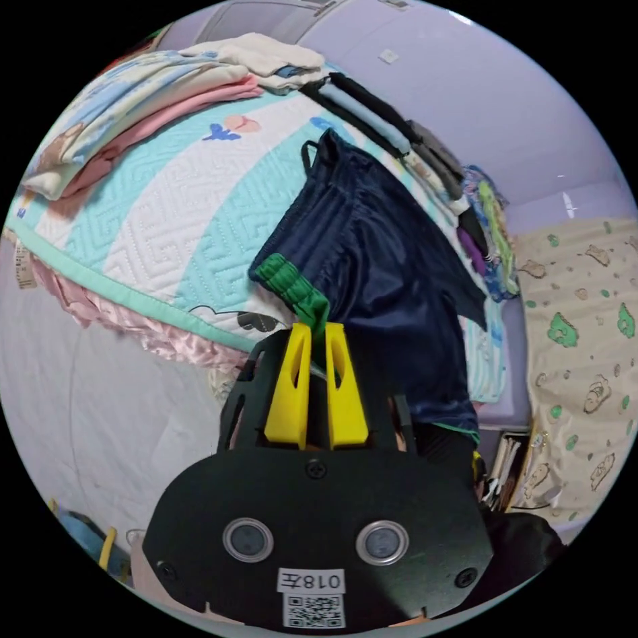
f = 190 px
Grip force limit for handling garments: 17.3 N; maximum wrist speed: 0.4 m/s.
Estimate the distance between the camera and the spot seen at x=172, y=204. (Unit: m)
0.140 m.
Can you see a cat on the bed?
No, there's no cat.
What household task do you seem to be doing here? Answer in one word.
Folding
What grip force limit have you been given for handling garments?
My grip force limit for handling garments is 17.3 N.
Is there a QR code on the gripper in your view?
Yes, there is a QR code on the gripper.
